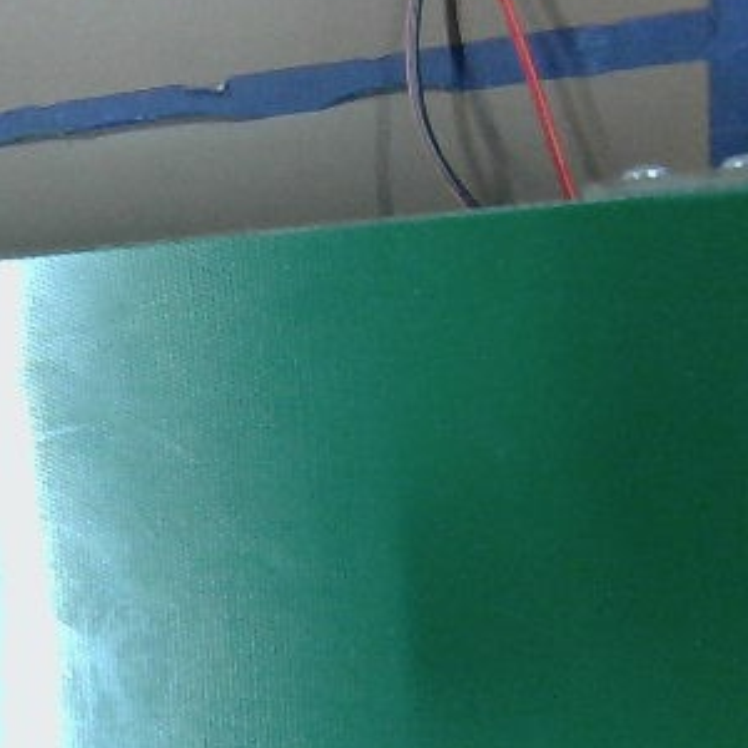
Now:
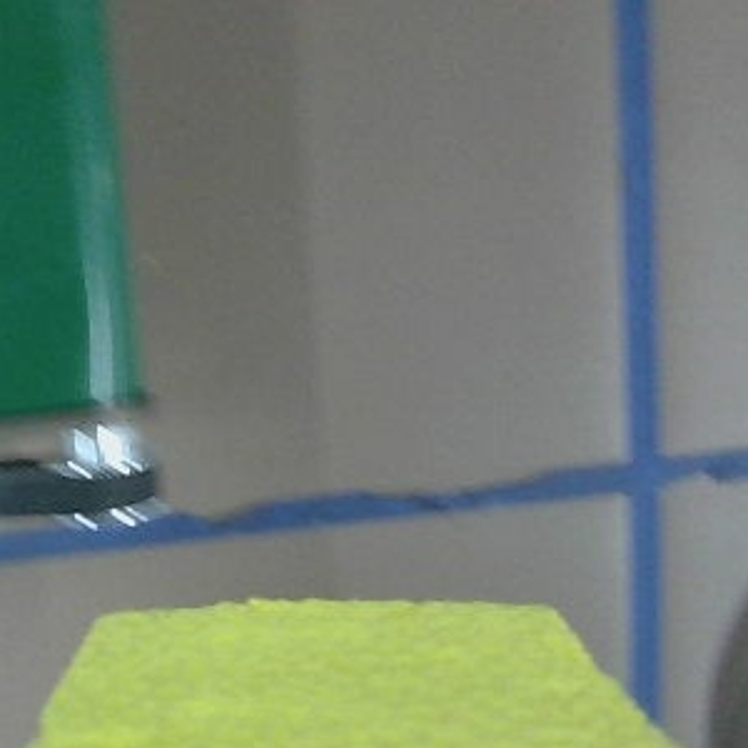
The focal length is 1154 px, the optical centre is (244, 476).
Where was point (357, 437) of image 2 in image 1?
out of view
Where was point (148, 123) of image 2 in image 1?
out of view
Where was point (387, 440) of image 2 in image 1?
out of view
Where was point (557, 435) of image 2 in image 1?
out of view
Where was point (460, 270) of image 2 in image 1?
out of view
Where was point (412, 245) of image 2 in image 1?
out of view
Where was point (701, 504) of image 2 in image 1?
out of view
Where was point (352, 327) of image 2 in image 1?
out of view
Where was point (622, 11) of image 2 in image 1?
out of view
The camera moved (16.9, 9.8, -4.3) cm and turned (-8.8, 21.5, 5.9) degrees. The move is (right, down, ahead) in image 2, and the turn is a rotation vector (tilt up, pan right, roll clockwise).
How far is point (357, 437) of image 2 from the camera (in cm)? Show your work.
Same point in image 1: out of view, so can't triangulate
Depth ≈ 33.8 cm
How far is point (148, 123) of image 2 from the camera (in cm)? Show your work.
Same point in image 1: out of view, so can't triangulate
Depth ≈ 31.4 cm
